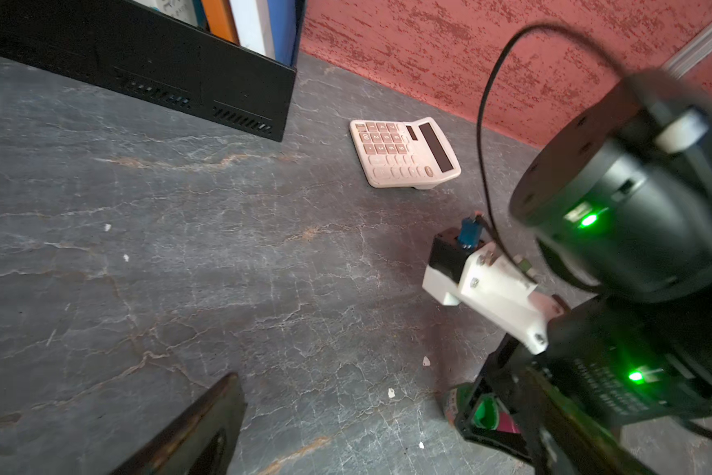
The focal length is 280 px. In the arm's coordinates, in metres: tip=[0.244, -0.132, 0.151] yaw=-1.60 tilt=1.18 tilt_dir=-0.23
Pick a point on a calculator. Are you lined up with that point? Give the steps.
Calculator: pixel (405, 152)
Where the gripper would land if lowered straight down: (291, 423)
Error right in the image ≈ 0.100 m
Error up in the image ≈ 0.312 m
Image right, in the arm's axes = (cos(yaw), sin(yaw)) = (cos(-1.60), sin(-1.60)) = (-0.029, -1.000)
Image up, in the arm's axes = (-sin(yaw), cos(yaw)) = (1.000, -0.029)
Move = error right × image right + error up × image up = 0.100 × (-0.029, -1.000) + 0.312 × (1.000, -0.029) = (0.309, -0.109) m
Target = tip + move = (0.244, -0.132) + (0.309, -0.109) = (0.553, -0.241) m
Length of the move = √(0.309² + (-0.109)²) = 0.328 m
Lined up (within 0.02 m)? 0.328 ≥ 0.02, so no
